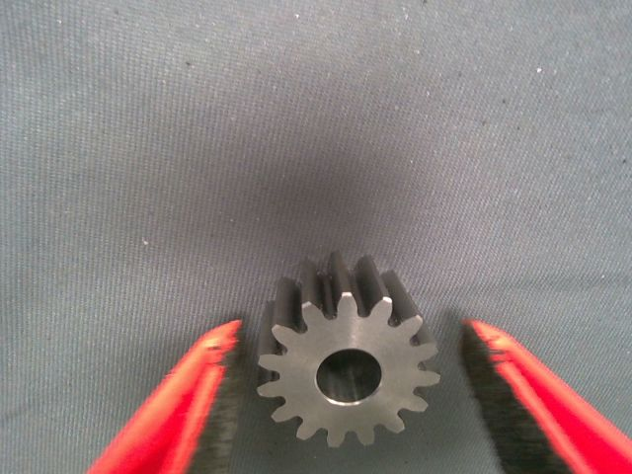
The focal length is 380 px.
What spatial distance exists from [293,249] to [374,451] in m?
0.075

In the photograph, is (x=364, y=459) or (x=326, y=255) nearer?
(x=326, y=255)

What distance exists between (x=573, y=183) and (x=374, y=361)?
0.070 metres

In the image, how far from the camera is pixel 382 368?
0.281ft

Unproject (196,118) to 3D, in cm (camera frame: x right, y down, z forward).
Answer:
(-2.8, -2.9, 8.8)

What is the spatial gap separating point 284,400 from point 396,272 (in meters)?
0.044

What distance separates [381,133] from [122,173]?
0.208ft

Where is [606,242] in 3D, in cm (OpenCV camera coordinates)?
(8.1, 0.0, 10.5)

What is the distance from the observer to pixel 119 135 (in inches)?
3.49

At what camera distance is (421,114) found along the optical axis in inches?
3.59

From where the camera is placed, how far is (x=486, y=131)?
9.4 centimetres

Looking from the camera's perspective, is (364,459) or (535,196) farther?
(364,459)

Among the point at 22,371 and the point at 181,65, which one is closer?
the point at 181,65

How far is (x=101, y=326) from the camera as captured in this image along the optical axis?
0.104 m

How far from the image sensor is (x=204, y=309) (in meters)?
0.104

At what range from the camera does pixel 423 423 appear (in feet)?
0.397

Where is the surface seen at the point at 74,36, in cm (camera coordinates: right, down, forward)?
(-5.3, -4.5, 8.2)

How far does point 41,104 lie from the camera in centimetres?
8.6

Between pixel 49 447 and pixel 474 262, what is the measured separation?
5.46 inches

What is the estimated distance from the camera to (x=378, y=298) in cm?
8.1

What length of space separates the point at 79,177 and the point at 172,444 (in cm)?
6.7
